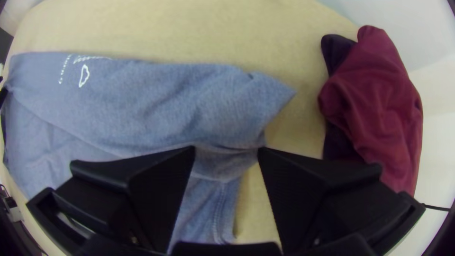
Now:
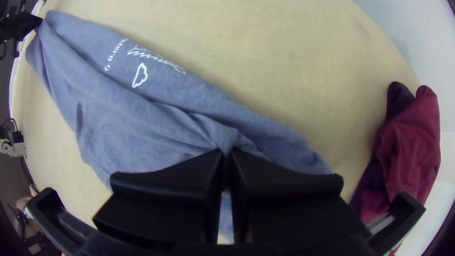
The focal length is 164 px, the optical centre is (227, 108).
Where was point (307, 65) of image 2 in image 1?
[207, 55]
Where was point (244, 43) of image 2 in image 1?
[144, 58]
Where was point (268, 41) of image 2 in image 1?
[164, 48]
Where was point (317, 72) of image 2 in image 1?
[220, 58]
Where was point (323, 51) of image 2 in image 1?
[224, 36]
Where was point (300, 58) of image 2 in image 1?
[199, 52]
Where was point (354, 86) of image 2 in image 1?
[272, 57]
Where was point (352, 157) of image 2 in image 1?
[299, 131]
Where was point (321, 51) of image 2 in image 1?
[221, 37]
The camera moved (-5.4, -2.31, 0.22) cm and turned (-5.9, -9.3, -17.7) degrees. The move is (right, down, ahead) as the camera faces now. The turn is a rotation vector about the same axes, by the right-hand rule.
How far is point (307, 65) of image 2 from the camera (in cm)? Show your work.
Same point in image 1: (207, 55)
Lens distortion: too large to triangulate
Depth by eye ≈ 14.1 cm
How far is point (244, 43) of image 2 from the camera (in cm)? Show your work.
Same point in image 1: (144, 58)
Lens distortion: too large to triangulate
Depth by eye ≈ 14.3 cm
